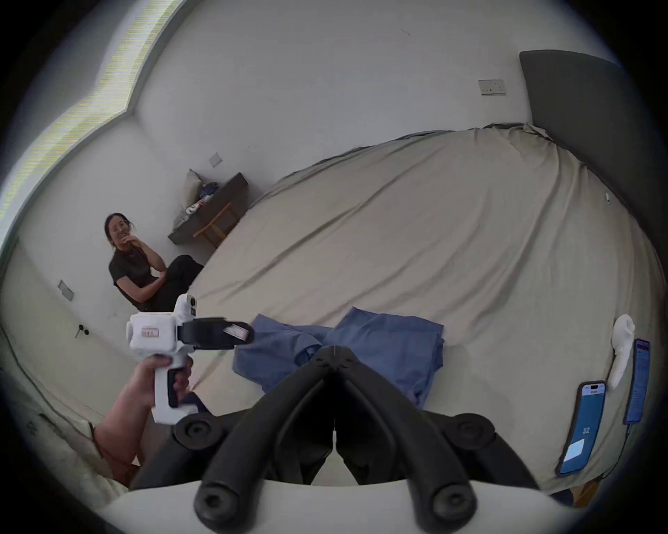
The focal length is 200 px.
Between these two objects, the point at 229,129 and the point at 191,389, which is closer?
the point at 191,389

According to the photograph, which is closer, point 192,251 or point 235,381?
point 235,381

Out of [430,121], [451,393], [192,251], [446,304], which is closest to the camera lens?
[451,393]

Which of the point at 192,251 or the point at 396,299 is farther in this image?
the point at 192,251

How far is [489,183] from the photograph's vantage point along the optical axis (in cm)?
44.4

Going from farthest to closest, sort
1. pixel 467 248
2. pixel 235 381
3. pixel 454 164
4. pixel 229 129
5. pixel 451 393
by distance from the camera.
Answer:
pixel 229 129 → pixel 454 164 → pixel 235 381 → pixel 467 248 → pixel 451 393

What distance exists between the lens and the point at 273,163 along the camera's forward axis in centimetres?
141.2

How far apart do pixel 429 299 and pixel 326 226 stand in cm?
42.4

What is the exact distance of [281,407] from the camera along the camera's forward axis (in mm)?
58

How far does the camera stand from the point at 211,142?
4.330 ft

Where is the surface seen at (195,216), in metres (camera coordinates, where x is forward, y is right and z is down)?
(1.255, -1.064, -0.392)

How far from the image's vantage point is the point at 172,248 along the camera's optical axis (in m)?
1.769

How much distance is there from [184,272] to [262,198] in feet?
2.489

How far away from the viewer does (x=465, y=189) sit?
0.474 m

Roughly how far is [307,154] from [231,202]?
2.523 ft

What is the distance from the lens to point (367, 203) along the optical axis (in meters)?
0.640

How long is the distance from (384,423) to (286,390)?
0.039 metres

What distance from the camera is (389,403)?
0.194ft

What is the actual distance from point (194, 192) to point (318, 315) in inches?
76.66

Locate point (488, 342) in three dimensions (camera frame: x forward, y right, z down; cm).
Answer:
(23.4, 24.3, 11.8)

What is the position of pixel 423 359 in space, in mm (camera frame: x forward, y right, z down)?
(237, 124, 128)

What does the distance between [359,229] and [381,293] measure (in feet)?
0.776

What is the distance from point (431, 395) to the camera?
0.231 meters
